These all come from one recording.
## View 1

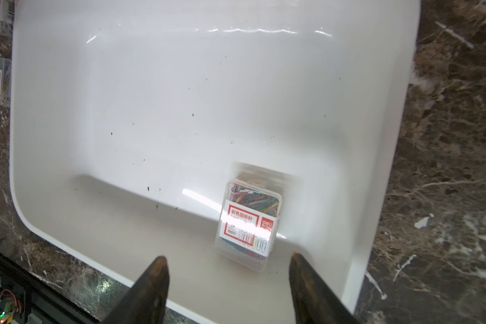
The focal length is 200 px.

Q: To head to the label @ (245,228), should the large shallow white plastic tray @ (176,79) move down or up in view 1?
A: Down
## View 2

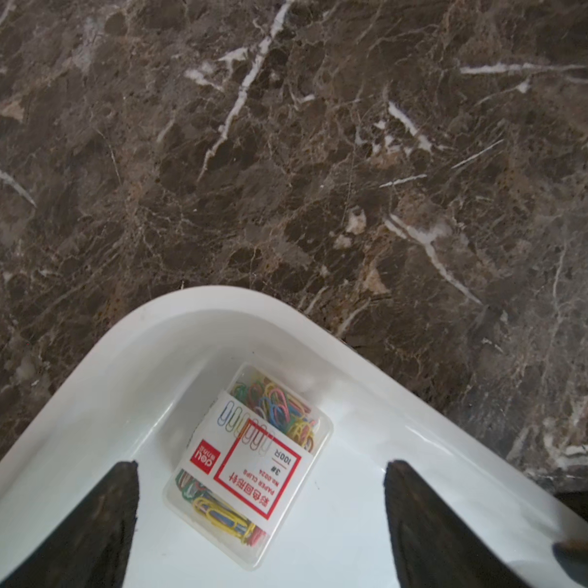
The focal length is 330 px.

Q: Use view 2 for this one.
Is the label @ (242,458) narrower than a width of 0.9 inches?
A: No
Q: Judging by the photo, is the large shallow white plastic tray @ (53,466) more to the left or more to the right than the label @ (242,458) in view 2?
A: Left
